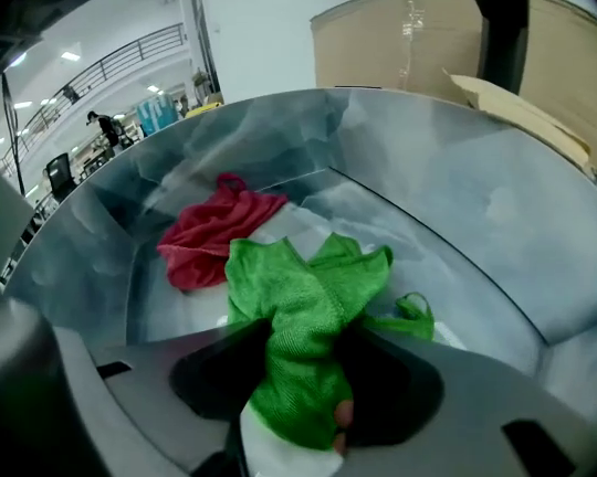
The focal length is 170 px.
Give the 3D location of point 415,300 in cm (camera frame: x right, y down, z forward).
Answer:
(9.6, 5.2, 11.5)

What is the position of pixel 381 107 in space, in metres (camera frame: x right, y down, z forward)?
(0.088, -0.142, 0.139)

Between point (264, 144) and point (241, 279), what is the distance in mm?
187

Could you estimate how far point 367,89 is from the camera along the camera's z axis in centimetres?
14.0

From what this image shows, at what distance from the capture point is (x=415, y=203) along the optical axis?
164mm

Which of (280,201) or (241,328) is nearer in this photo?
(241,328)

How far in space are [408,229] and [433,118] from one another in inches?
4.62

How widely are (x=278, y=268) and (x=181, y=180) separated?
0.597 feet

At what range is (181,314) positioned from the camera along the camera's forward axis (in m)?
0.127

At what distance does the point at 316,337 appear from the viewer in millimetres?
79

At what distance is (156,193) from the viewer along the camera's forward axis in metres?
0.178

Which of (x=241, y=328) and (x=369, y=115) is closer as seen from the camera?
(x=241, y=328)

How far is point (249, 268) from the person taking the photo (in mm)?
126

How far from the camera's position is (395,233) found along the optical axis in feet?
0.549

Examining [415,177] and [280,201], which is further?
[280,201]

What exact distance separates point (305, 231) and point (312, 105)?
0.187 meters

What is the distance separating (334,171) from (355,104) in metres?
0.120

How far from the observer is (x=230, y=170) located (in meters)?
0.214

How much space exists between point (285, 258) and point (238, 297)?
0.045 meters

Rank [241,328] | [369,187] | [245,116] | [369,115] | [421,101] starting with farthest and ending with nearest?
[369,187] → [245,116] → [369,115] → [421,101] → [241,328]

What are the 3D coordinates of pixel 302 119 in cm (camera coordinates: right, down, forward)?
(0.4, -17.4, 21.3)

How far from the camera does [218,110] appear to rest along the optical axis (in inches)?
6.26

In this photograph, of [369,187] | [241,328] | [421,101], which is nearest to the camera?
[241,328]
